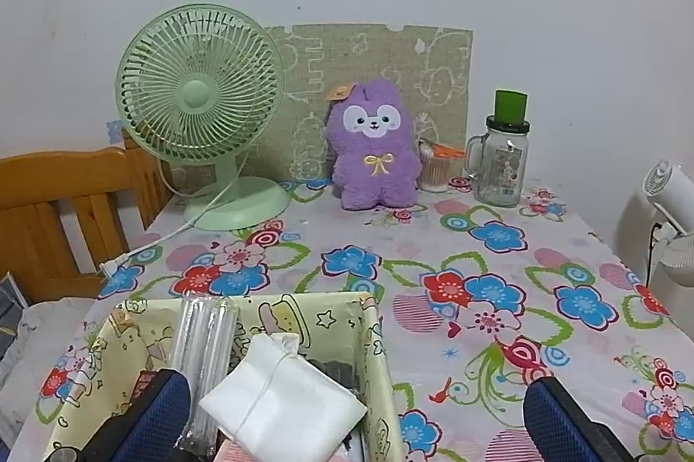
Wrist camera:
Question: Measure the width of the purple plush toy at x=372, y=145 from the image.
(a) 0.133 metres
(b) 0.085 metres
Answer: a

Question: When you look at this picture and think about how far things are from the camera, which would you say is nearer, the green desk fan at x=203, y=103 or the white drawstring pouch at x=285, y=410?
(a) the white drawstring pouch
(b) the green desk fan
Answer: a

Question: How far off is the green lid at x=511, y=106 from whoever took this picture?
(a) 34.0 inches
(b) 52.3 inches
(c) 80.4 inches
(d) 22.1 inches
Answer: d

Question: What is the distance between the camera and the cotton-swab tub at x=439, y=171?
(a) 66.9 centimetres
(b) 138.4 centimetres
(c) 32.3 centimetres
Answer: a

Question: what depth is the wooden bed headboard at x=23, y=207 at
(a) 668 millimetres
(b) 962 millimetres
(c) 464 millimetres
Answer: a

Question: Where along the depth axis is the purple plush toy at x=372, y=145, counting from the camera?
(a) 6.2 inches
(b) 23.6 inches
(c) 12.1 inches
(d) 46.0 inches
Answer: b

